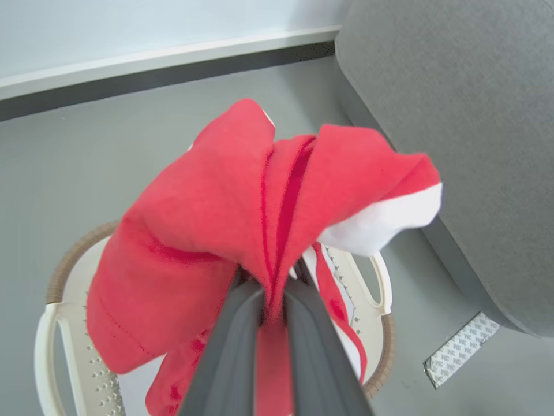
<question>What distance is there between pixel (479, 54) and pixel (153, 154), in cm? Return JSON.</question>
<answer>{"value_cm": 45.6}</answer>
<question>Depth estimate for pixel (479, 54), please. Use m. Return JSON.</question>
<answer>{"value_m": 0.314}</answer>
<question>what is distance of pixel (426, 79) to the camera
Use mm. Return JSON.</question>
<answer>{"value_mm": 368}</answer>
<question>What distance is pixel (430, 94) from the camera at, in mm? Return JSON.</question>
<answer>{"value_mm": 369}</answer>
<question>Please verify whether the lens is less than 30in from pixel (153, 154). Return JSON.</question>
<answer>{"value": true}</answer>
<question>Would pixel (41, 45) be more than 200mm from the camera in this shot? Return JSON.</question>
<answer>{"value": true}</answer>
